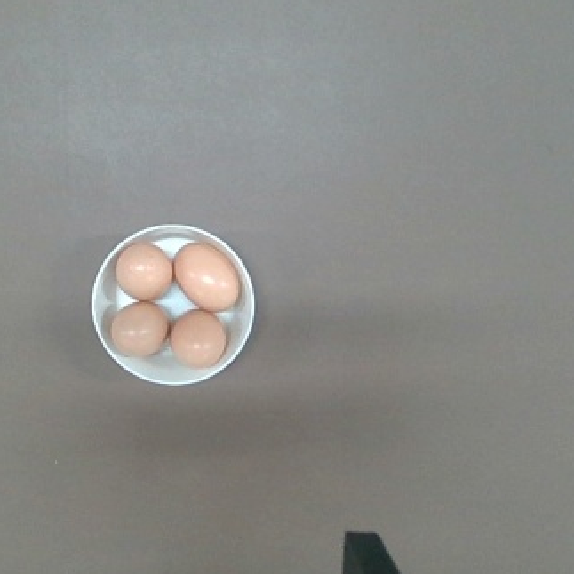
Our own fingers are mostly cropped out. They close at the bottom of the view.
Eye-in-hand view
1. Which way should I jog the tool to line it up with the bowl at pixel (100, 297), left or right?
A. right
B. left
B.
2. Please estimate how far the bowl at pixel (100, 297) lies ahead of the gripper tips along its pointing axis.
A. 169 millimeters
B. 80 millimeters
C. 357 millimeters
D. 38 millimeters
C.
